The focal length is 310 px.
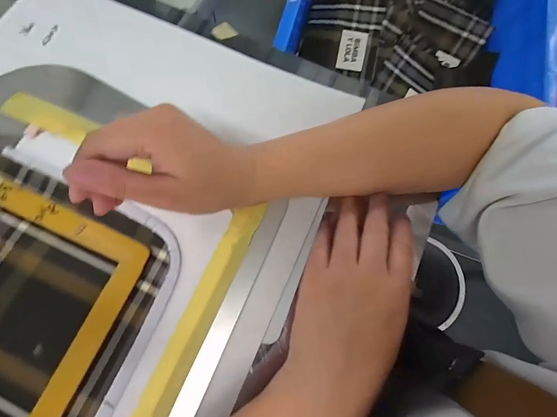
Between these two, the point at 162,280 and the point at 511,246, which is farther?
the point at 162,280

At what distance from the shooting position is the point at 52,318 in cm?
24.8

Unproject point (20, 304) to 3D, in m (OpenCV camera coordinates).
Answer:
(-0.199, 0.073, 0.249)

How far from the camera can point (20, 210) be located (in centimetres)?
26.5

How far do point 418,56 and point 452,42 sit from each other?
6.1 centimetres

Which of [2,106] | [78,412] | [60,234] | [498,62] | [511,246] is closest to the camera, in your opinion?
[511,246]

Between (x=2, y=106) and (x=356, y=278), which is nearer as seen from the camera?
(x=356, y=278)

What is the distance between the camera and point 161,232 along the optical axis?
0.266 metres

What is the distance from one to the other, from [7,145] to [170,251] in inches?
6.86

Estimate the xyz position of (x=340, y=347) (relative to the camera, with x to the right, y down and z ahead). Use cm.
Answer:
(3.7, 8.3, 19.0)

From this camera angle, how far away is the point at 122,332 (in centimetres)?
25.0

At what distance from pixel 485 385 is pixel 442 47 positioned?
532 millimetres

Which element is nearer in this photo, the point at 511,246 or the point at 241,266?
the point at 511,246

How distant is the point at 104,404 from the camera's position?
0.778 feet

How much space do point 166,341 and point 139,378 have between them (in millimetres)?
31

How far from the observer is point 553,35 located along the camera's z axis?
40.8 centimetres

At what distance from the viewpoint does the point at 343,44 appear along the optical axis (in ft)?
1.636

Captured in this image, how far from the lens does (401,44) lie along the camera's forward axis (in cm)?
50.2

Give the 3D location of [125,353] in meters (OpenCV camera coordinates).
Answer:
(-0.116, 0.110, 0.246)

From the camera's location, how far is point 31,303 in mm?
250

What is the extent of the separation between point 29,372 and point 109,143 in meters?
0.191

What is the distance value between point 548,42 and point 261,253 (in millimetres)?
486

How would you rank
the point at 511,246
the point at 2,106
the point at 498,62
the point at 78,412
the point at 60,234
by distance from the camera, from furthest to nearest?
the point at 498,62 > the point at 2,106 > the point at 60,234 > the point at 78,412 > the point at 511,246
